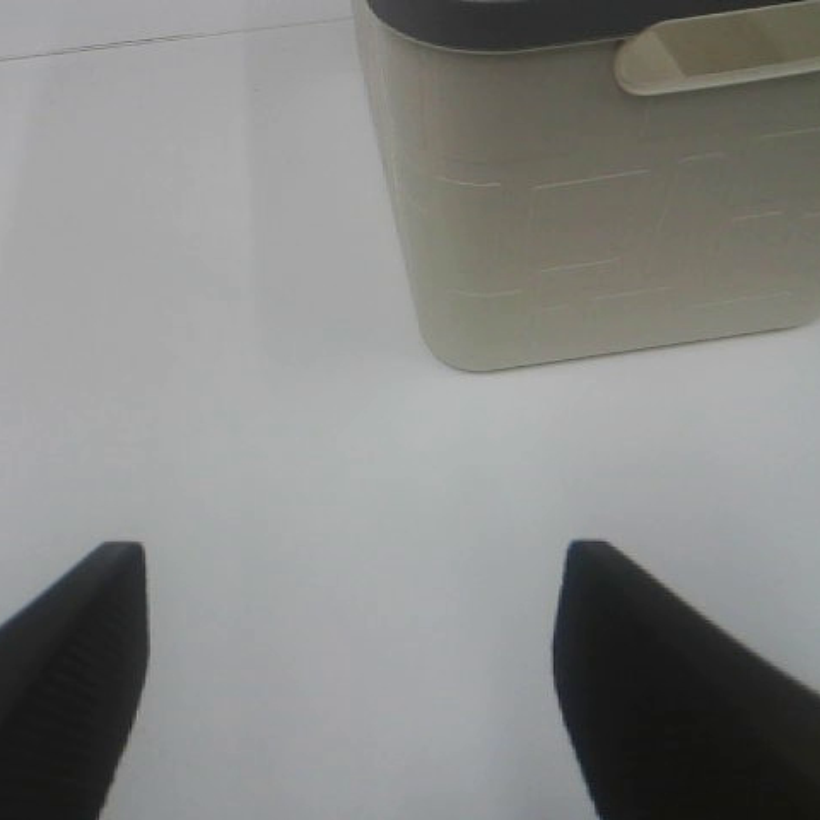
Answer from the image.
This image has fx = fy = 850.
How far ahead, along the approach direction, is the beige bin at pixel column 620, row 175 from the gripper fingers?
23.7 cm
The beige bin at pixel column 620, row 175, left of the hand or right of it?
Right
